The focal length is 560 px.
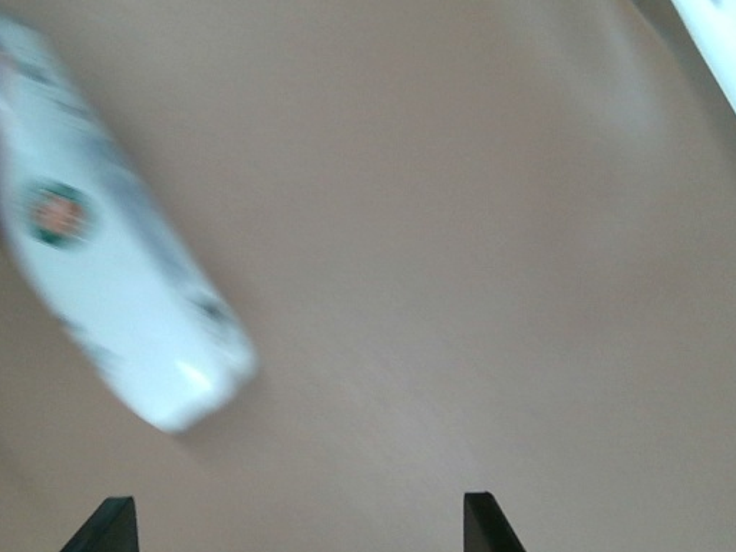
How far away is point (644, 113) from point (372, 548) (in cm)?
34.6

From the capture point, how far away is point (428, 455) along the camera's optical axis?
36.6 centimetres

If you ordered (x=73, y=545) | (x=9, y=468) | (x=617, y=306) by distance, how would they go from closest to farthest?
(x=73, y=545)
(x=9, y=468)
(x=617, y=306)

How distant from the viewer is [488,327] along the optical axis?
1.222ft

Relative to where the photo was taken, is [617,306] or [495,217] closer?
[495,217]

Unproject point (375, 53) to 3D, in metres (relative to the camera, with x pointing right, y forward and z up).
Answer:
(0.004, 0.345, 0.136)

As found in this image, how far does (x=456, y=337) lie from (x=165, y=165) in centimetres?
21.0

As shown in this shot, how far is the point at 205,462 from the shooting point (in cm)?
33.0

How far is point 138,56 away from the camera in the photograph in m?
0.315

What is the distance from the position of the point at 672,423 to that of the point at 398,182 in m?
0.269

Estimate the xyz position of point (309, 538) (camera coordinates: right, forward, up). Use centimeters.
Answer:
(-3.8, 34.8, -16.9)

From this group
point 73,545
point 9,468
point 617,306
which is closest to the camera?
point 73,545

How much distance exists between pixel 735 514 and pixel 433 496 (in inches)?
9.64

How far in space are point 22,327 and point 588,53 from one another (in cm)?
39.1

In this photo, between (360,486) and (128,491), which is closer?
(128,491)

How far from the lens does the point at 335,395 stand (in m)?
0.349

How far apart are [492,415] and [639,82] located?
0.246 metres

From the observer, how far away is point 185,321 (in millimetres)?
291

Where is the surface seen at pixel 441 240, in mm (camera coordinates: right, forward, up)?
(47, 362, 23)

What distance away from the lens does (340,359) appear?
34.9 cm

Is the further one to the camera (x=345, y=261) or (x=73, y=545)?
(x=345, y=261)

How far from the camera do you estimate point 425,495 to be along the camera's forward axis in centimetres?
36.6

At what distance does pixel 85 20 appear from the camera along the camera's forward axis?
310 millimetres
